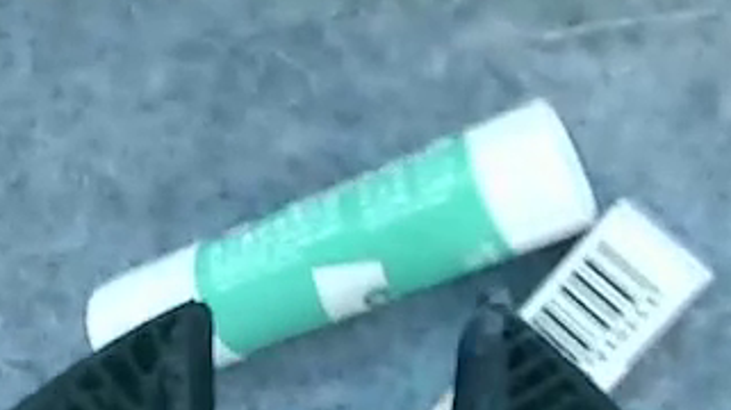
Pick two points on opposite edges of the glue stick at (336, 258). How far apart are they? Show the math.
Real size ≈ 1.9 cm
Endpoints: (312, 195), (358, 312)
Apparent size = √((358 - 312)² + (312 - 195)²) = 126 px
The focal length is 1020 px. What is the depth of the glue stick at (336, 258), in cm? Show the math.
Distance = focal length · real size / apparent size = 1020 · 1.9 / 126 = 15.4 cm
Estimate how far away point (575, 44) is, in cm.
15.7
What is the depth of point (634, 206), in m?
0.141
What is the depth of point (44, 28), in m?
0.191
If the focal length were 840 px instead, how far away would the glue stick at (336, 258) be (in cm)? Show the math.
Distance = focal length · real size / apparent size = 840 · 1.9 / 126 = 12.7 cm
